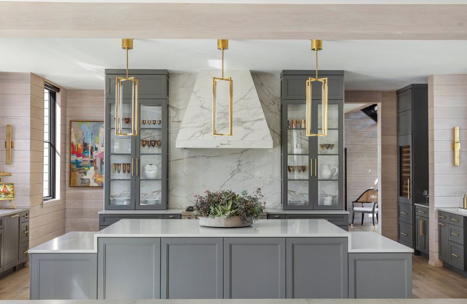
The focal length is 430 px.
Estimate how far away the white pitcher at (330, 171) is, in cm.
586.3
